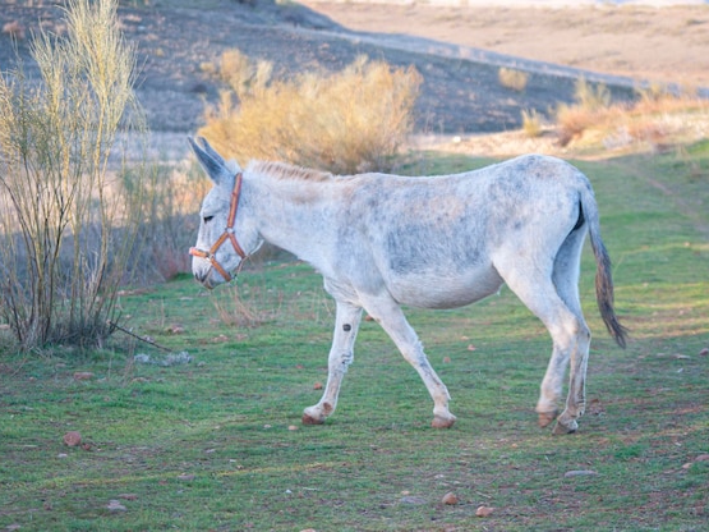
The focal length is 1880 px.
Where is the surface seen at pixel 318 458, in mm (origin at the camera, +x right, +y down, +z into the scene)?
(-230, 1236, 12079)

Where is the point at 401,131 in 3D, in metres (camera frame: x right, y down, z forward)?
(1.02, -2.91, 40.56)

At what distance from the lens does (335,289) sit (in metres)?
13.8

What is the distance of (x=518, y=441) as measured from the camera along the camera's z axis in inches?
495

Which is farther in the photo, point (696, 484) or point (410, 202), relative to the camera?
point (410, 202)

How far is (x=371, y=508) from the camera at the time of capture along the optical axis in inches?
399

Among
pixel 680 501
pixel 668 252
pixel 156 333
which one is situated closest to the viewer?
pixel 680 501

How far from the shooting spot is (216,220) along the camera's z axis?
14.3 m

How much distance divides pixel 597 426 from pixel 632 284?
13600 mm

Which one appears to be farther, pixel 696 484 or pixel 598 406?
pixel 598 406

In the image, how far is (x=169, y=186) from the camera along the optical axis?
3283cm

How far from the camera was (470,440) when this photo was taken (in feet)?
41.9

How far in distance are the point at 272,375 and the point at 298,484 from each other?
6.49 m

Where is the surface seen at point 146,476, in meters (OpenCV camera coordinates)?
(-1.25, 1.26, 11.29)

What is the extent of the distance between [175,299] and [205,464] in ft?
49.0

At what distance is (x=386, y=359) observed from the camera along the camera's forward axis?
18858 mm

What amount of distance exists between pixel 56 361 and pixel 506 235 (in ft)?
19.8

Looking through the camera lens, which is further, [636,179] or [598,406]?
[636,179]

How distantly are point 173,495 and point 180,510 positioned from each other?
0.52m

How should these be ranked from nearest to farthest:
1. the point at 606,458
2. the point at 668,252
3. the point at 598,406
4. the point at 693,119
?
the point at 606,458, the point at 598,406, the point at 668,252, the point at 693,119

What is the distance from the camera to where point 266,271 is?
32.0 metres

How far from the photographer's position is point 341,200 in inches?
546

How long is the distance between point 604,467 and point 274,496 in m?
2.01
